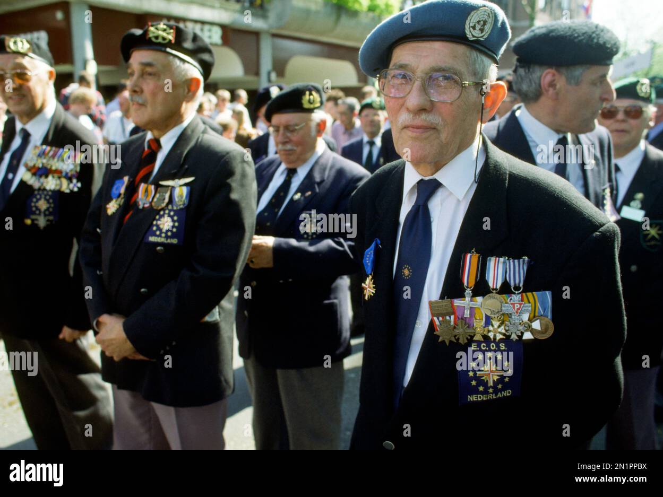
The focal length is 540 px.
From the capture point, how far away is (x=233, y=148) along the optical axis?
2283 mm

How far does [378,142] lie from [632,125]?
390cm

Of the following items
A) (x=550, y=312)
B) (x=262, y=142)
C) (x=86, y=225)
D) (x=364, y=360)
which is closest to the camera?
(x=550, y=312)

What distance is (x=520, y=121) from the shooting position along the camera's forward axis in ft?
8.08

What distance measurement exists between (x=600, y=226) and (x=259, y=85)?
687 inches

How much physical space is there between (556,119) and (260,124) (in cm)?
759

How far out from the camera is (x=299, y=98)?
3.04 metres

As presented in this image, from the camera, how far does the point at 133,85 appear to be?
2.29m

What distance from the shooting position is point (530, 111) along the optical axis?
8.08 ft

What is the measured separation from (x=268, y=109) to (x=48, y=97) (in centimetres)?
126

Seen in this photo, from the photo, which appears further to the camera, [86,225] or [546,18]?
[546,18]

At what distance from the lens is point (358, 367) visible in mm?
4591

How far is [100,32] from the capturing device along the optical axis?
12482 millimetres

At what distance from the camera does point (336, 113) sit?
948 centimetres

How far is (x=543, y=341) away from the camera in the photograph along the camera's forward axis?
1388mm

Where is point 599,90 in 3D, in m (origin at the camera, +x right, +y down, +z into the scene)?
(1.16, -0.68, 2.36)

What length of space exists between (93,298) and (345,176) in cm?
136

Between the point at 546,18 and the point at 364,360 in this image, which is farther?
the point at 546,18

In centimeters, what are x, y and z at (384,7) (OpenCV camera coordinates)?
(190, -867, 1951)

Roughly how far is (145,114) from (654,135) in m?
5.73

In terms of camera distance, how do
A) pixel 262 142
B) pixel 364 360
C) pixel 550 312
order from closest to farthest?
pixel 550 312 → pixel 364 360 → pixel 262 142

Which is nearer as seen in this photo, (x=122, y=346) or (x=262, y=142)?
(x=122, y=346)

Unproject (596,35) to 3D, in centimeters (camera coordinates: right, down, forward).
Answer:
(111, -90, 229)
